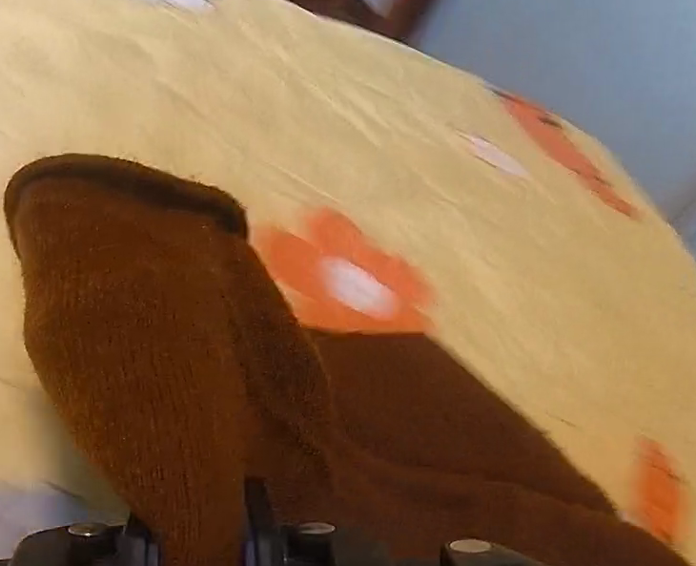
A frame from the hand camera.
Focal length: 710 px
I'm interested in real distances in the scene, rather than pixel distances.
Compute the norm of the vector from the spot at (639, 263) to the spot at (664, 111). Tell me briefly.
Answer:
Estimated: 549 mm.
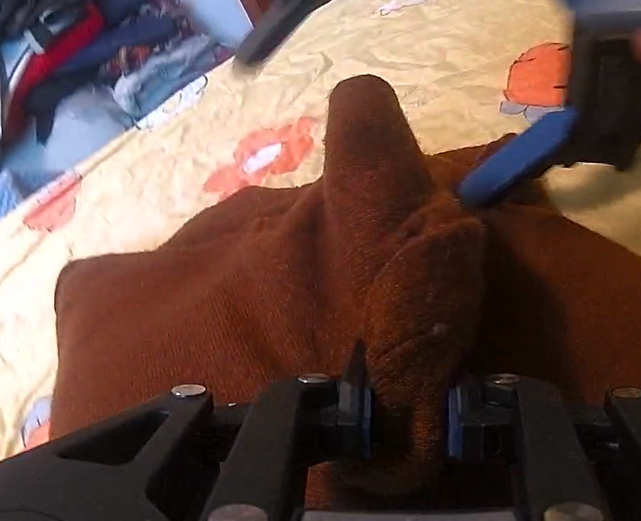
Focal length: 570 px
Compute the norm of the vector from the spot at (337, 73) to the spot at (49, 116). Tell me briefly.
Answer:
Estimated: 1630 mm.
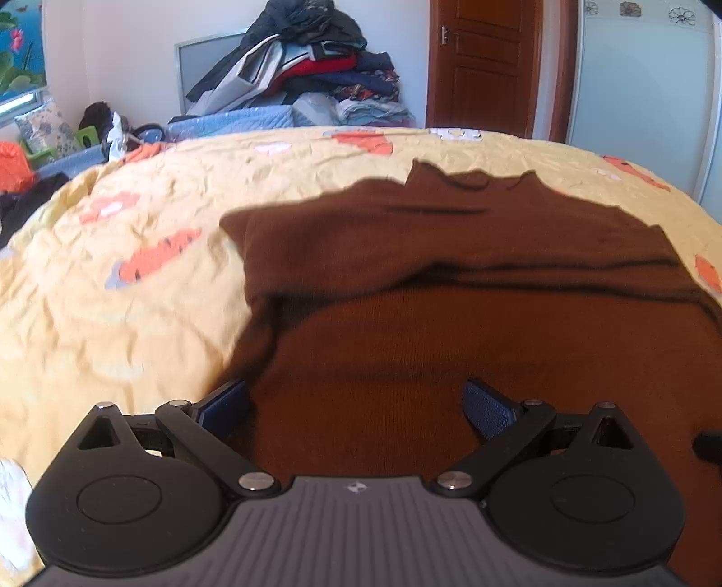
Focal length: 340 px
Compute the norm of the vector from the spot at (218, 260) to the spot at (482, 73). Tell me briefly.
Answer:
Estimated: 2453 mm.
